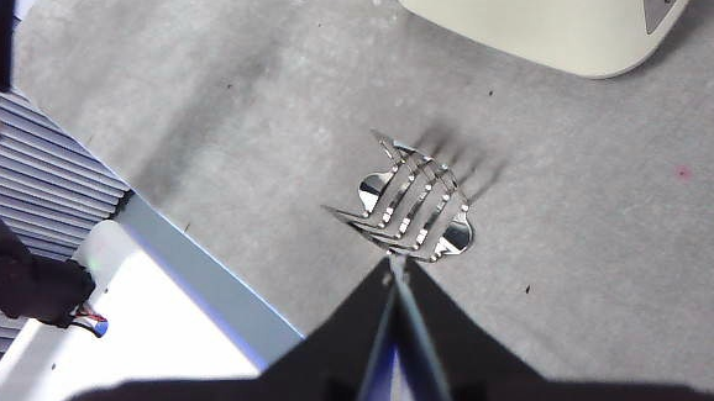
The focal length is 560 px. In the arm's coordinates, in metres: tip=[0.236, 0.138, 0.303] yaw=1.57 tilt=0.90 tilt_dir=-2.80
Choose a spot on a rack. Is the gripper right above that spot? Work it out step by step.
Rack: pixel (410, 201)
Spot straight below the gripper: (565, 393)
Error right in the picture ≈ -0.108 m
Error up in the picture ≈ 0.150 m
Picture right, in the arm's axes = (cos(yaw), sin(yaw)) = (cos(1.57), sin(1.57)) = (0.001, 1.000)
Picture up, in the arm's axes = (-sin(yaw), cos(yaw)) = (-1.000, 0.001)
Move = error right × picture right + error up × picture up = -0.108 × (0.001, 1.000) + 0.150 × (-1.000, 0.001) = (-0.150, -0.108) m
Goal = tip + move = (0.236, 0.138) + (-0.150, -0.108) = (0.086, 0.030) m
Distance to move = √((-0.150)² + (-0.108)²) = 0.185 m
Lined up (within 0.02 m)? 0.185 ≥ 0.02, so no
